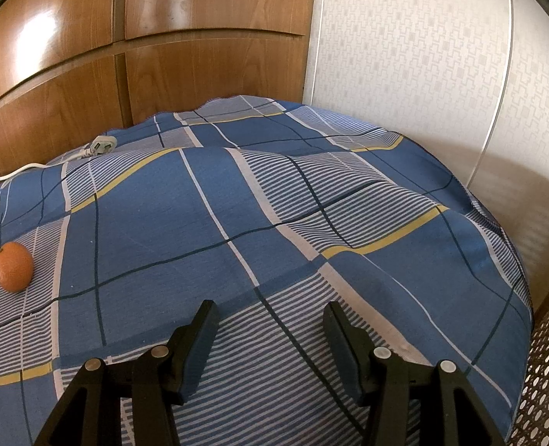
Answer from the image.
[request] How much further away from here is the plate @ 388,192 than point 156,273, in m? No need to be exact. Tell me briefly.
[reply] I can't see the plate here.
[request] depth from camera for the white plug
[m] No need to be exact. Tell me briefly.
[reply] It's about 0.24 m away.
